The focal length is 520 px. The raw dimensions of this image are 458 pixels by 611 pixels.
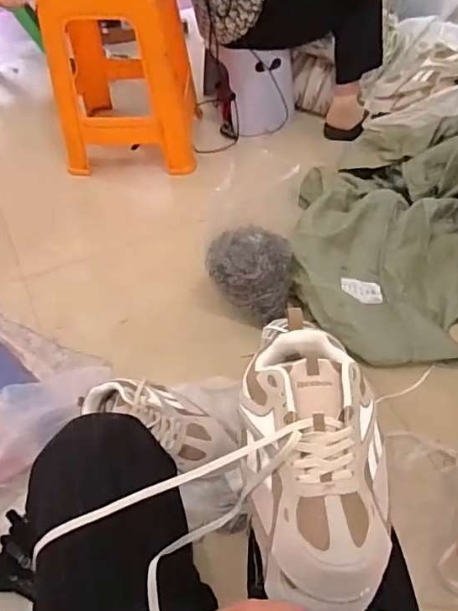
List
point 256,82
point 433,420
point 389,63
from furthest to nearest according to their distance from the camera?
1. point 389,63
2. point 256,82
3. point 433,420

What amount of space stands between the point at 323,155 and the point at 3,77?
1.321 meters

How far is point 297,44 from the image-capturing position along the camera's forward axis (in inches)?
67.92

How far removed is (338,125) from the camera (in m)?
1.744

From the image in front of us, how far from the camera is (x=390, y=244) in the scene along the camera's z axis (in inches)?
50.87

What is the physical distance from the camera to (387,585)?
463mm

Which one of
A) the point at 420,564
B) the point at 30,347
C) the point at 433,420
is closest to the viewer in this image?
the point at 420,564

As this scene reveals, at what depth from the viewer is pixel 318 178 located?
1.457 m

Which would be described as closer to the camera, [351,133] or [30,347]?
[30,347]

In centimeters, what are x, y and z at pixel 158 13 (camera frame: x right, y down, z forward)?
(-16.7, -71.5, 140.8)

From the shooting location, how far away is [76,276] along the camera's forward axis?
4.529 ft

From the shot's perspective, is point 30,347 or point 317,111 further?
point 317,111

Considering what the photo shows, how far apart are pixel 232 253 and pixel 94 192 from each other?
0.706m

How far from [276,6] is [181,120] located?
45.0cm

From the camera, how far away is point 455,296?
1.209 m

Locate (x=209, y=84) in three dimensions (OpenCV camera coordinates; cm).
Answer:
(-5.7, -75.2, 192.0)

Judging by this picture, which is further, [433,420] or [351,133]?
[351,133]

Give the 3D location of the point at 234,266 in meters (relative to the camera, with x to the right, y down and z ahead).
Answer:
(0.015, -0.077, 1.139)

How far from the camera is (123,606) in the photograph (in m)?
0.454

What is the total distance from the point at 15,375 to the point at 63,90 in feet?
2.613

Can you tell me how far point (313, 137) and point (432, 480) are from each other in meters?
1.215

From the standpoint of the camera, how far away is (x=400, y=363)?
3.656 ft

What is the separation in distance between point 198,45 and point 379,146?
892 millimetres
